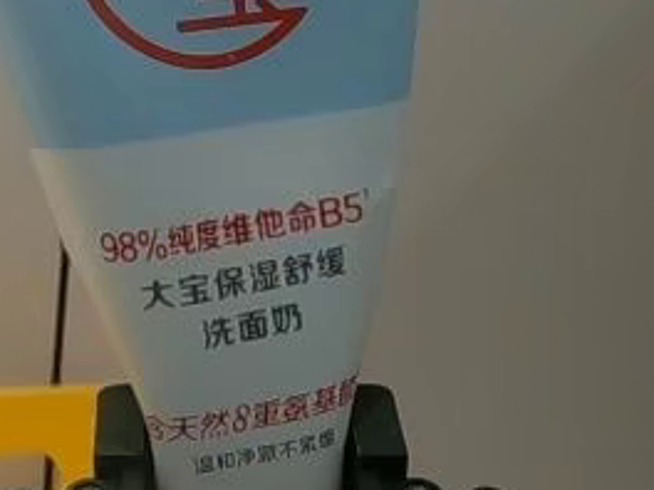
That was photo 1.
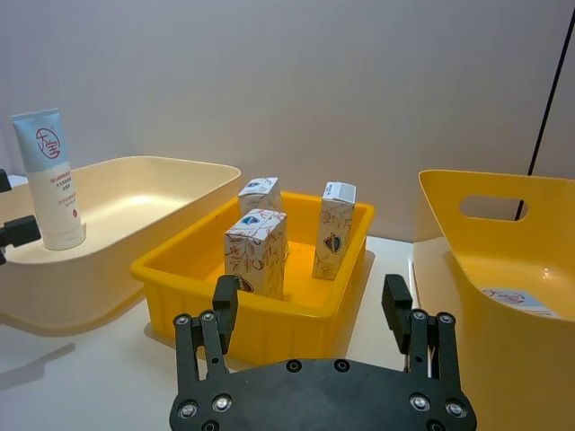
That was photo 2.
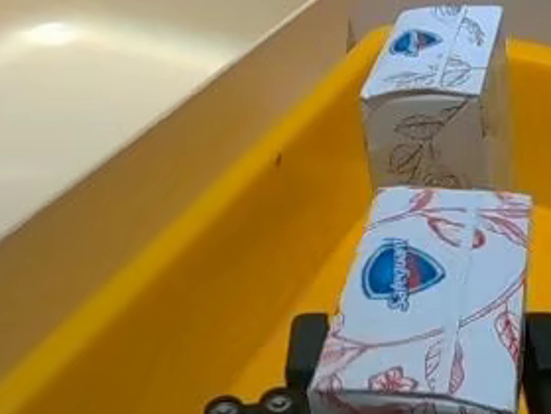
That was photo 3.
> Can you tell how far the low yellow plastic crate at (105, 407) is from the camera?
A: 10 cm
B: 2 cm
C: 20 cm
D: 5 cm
C: 20 cm
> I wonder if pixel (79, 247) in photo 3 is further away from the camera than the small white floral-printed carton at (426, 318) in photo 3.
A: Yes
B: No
A: Yes
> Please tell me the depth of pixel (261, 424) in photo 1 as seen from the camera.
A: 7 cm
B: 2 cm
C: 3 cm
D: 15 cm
D: 15 cm
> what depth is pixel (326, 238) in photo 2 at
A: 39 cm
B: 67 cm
A: 39 cm
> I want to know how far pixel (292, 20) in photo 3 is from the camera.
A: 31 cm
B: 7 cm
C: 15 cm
A: 31 cm
